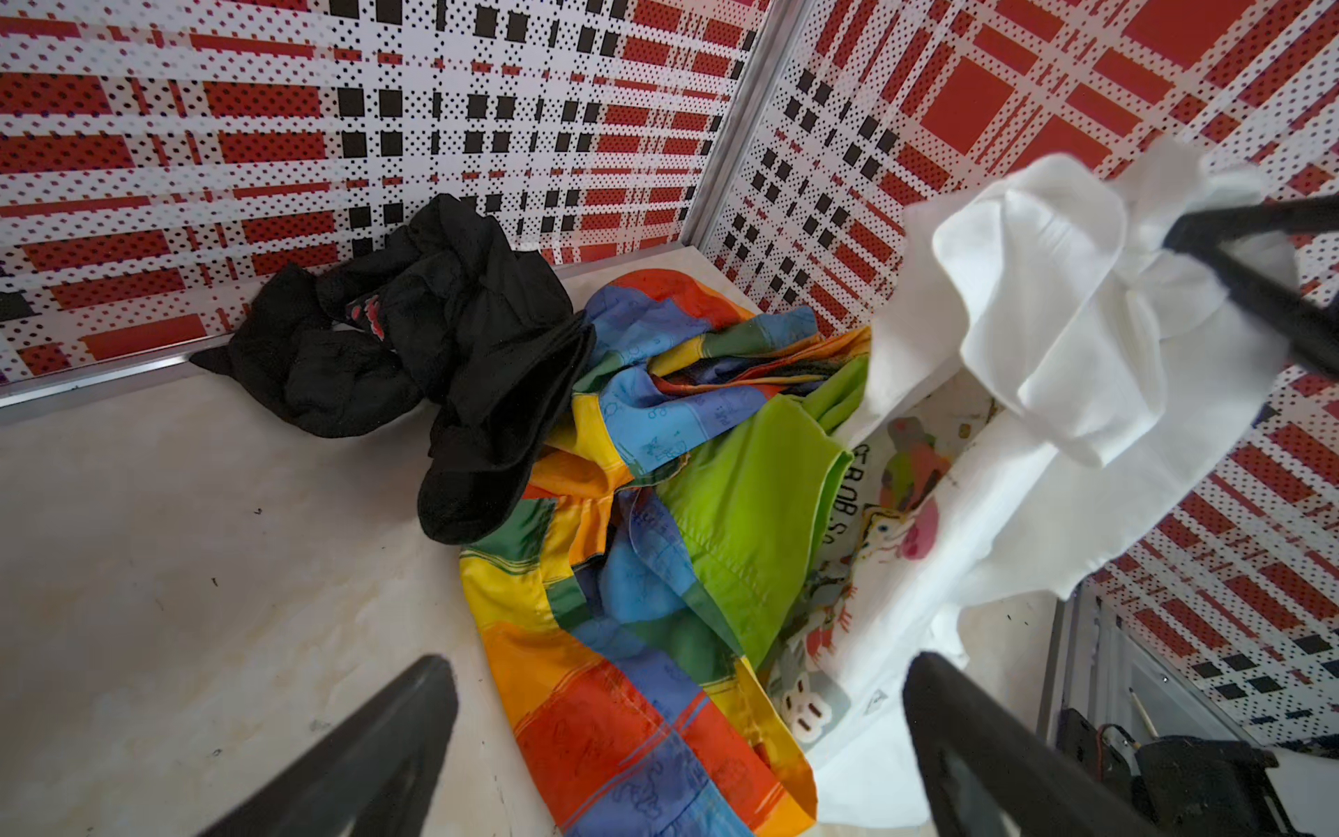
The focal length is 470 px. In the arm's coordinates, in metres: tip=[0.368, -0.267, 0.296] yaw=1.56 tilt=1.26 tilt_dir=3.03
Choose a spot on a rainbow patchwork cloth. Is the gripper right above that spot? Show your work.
Rainbow patchwork cloth: pixel (634, 582)
Spot straight below the gripper: below the picture
Gap right in the picture ~ 0.044 m
Gap up in the picture ~ 0.127 m
Picture right, in the arm's axes = (cos(yaw), sin(yaw)) = (cos(1.56), sin(1.56)) = (0.011, 1.000)
Picture up, in the arm's axes = (-sin(yaw), cos(yaw)) = (-1.000, 0.011)
Move = gap right * picture right + gap up * picture up = 0.044 * (0.011, 1.000) + 0.127 * (-1.000, 0.011) = (-0.127, 0.045) m
Target = tip + move = (0.368, -0.267) + (-0.127, 0.045) = (0.241, -0.222) m
Distance to move = sqrt((-0.127)**2 + 0.045**2) = 0.135 m
Lined up (within 0.02 m)? 0.135 >= 0.02, so no
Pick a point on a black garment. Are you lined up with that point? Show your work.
Black garment: pixel (471, 335)
Spot straight below the gripper: below the picture
Gap right in the picture ~ -0.115 m
Gap up in the picture ~ 0.286 m
Picture right, in the arm's axes = (cos(yaw), sin(yaw)) = (cos(1.56), sin(1.56)) = (0.011, 1.000)
Picture up, in the arm's axes = (-sin(yaw), cos(yaw)) = (-1.000, 0.011)
Move = gap right * picture right + gap up * picture up = -0.115 * (0.011, 1.000) + 0.286 * (-1.000, 0.011) = (-0.287, -0.112) m
Target = tip + move = (0.368, -0.267) + (-0.287, -0.112) = (0.081, -0.379) m
Distance to move = sqrt((-0.287)**2 + (-0.112)**2) = 0.308 m
Lined up (within 0.02 m)? 0.308 >= 0.02, so no
